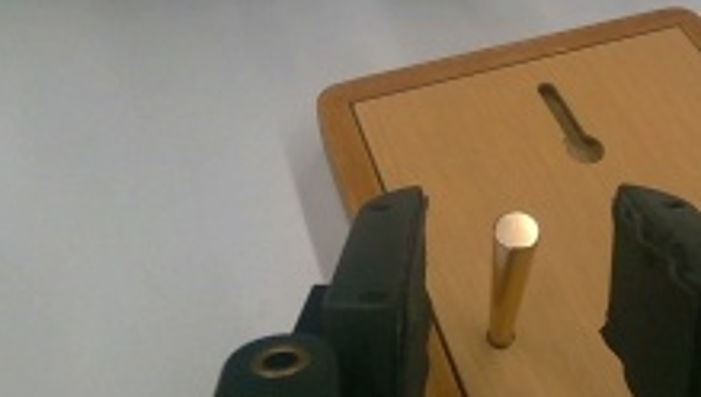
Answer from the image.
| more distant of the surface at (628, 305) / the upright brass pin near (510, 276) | upright brass pin near (510, 276) |
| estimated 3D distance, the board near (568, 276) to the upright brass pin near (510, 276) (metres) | 0.05 |
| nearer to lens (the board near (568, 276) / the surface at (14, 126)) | board near (568, 276) |
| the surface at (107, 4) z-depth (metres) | 0.25 |
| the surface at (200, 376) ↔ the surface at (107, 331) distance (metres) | 0.03 |
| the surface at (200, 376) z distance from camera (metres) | 0.17 |
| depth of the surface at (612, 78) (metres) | 0.20 |
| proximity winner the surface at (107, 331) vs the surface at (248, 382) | surface at (248, 382) |
